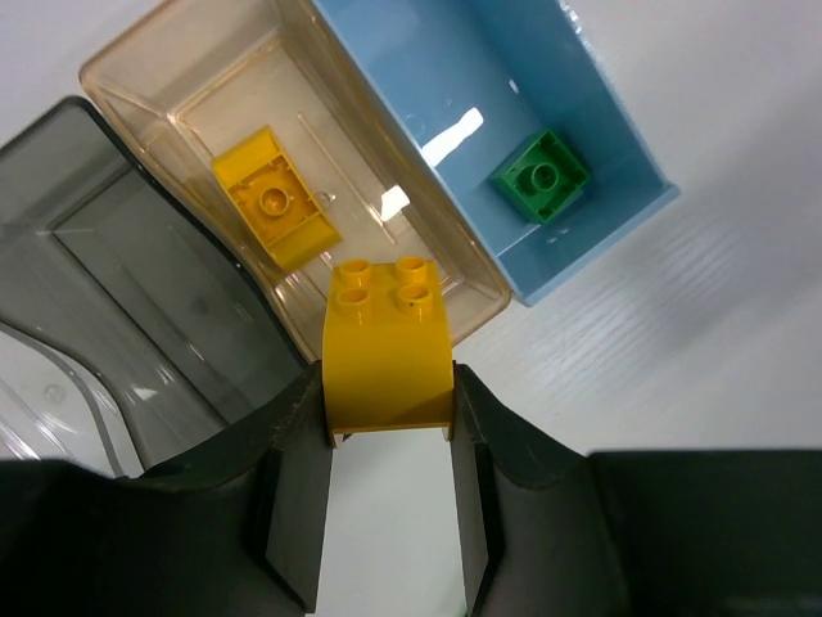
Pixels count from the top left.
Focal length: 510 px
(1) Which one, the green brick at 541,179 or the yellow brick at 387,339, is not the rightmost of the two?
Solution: the yellow brick
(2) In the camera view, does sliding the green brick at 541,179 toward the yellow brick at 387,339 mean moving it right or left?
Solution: left
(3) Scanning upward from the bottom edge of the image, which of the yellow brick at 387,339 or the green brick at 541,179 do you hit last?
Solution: the green brick
